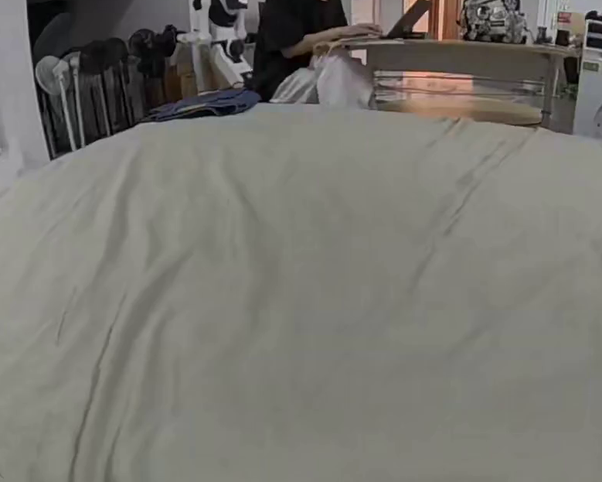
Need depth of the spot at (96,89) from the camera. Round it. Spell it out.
four hundred forty-two centimetres

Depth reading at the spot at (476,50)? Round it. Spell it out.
one hundred thirty-eight centimetres

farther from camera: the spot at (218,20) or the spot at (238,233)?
the spot at (218,20)

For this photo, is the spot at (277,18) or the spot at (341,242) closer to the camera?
the spot at (341,242)

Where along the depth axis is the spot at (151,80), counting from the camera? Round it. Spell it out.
four hundred sixty-eight centimetres

